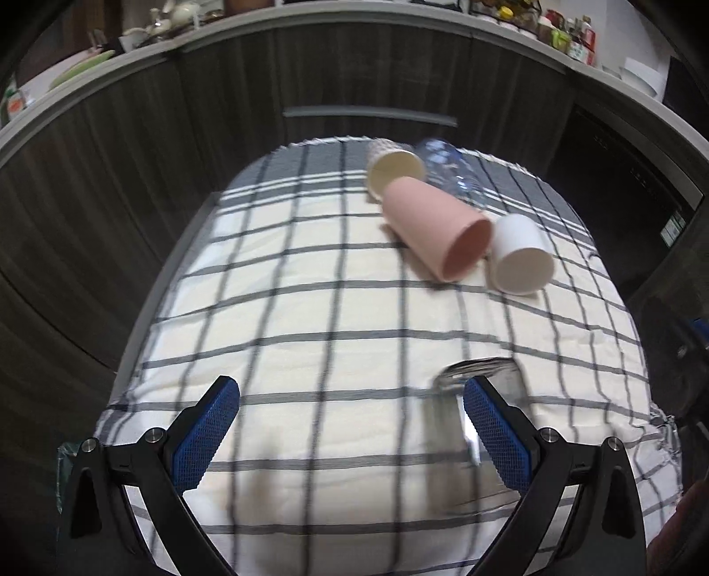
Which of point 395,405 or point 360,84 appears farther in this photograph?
point 360,84

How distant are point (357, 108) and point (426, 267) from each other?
29.32 inches

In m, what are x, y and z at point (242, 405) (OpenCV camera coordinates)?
(-0.082, 0.078, 0.182)

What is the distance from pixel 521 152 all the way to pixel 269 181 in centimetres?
91.1

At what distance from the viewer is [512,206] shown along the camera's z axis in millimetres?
334

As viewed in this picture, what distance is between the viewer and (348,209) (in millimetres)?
311

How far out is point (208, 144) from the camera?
0.81m

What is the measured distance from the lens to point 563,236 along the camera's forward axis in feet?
1.00

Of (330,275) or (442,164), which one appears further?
(442,164)

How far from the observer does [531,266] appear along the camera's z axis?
211 mm

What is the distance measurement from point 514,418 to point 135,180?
36.49 inches

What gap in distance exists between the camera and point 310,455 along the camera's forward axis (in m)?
0.16

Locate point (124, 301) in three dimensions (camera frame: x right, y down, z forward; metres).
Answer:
(-0.662, 0.001, 0.587)

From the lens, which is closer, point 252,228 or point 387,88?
point 252,228

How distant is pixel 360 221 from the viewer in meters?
0.30

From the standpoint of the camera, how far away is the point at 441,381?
0.638 ft

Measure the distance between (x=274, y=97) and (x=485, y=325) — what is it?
91.0cm

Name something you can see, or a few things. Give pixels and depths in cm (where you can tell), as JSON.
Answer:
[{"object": "pink cup", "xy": [437, 231], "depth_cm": 21.2}, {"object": "white cup", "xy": [521, 253], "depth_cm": 20.3}, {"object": "clear plastic bottle", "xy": [448, 166]}, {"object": "cream paper cup", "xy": [395, 171], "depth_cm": 28.8}, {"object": "checked cloth", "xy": [310, 310], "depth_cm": 23.1}, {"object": "clear glass cup", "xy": [448, 426]}]
